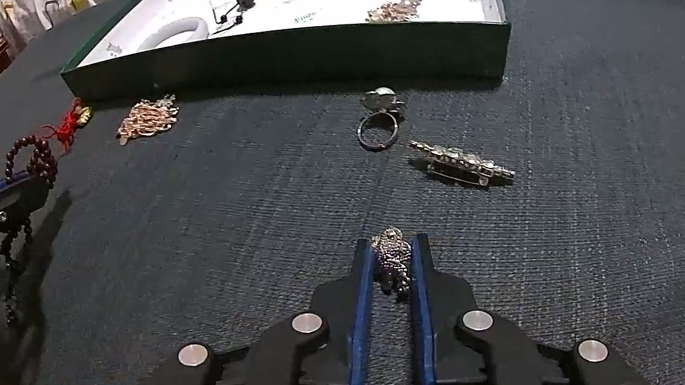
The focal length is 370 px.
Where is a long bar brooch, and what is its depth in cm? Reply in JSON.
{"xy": [464, 164], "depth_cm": 14.8}
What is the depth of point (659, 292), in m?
0.108
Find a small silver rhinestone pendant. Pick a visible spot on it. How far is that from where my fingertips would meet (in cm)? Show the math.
Where the fingertips would meet: pixel (396, 261), depth ≈ 12.9 cm
Small silver rhinestone pendant: pixel (392, 258), depth ≈ 12.4 cm
Forward = object depth - fingertip depth = 12.4 - 12.9 = -0.5 cm
Right of the fingertips ≈ -0.1 cm
Down from the fingertips ≈ -0.2 cm
Distance = sqrt(forward^2 + right^2 + down^2) = sqrt((-0.5)^2 + (-0.1)^2 + (-0.2)^2) = 0.5 cm
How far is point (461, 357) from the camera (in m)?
0.070
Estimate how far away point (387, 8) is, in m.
0.219
